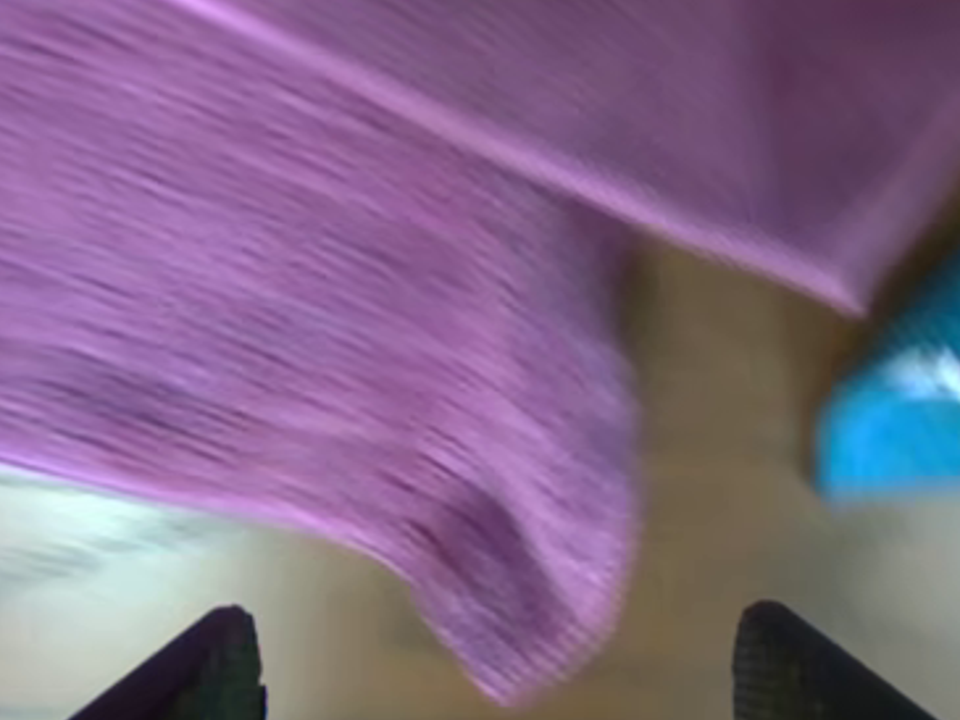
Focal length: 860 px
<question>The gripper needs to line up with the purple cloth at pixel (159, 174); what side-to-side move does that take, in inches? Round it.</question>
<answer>2in to the left</answer>
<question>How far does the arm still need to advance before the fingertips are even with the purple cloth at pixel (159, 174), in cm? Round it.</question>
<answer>7cm</answer>
